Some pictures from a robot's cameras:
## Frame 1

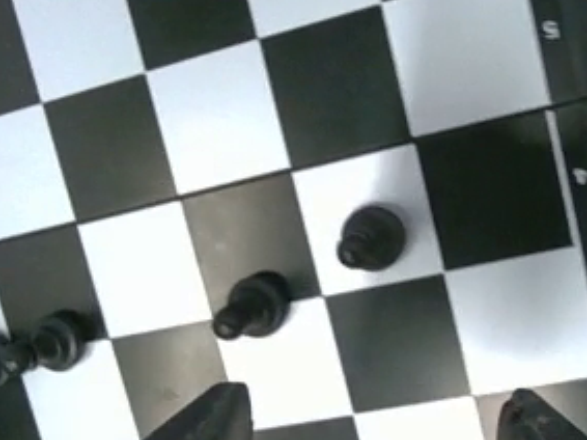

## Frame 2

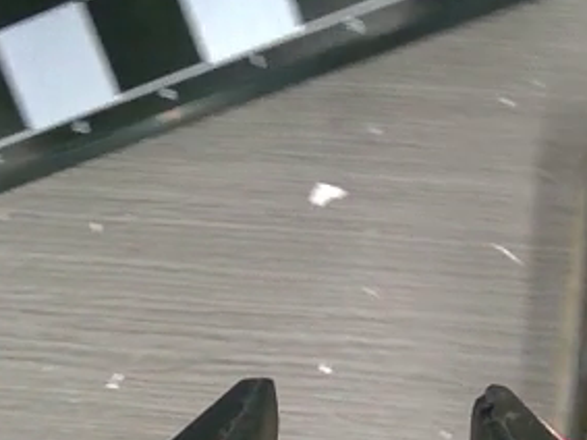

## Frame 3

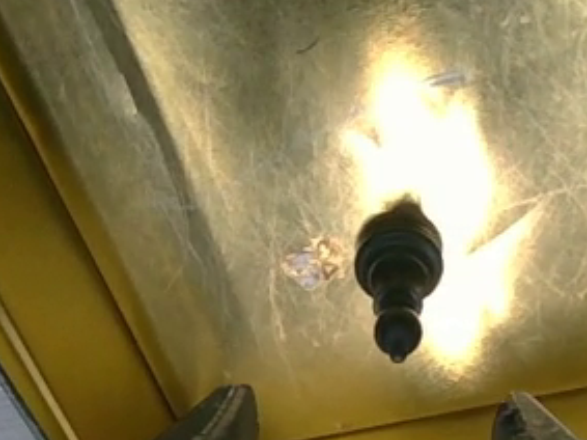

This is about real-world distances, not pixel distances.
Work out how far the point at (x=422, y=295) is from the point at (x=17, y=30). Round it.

10 centimetres.

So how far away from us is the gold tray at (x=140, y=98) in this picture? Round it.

19 centimetres.

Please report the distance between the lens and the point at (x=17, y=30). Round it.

18 centimetres.

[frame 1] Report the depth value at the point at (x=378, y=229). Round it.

21 centimetres.

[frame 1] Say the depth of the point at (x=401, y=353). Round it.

22 centimetres.

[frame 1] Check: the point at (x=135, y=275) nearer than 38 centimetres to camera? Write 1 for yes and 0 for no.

1

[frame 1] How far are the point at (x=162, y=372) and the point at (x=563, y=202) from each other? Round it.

11 centimetres.

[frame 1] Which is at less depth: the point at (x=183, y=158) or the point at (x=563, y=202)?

The point at (x=563, y=202).

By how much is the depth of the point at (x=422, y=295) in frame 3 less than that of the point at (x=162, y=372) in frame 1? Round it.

6 centimetres.

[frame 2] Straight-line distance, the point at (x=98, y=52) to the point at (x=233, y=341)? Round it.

11 centimetres.

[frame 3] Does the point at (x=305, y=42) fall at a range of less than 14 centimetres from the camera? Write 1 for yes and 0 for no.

0

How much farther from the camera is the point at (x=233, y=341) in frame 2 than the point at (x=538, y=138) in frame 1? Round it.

12 centimetres.

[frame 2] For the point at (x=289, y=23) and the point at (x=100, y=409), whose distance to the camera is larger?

The point at (x=100, y=409).

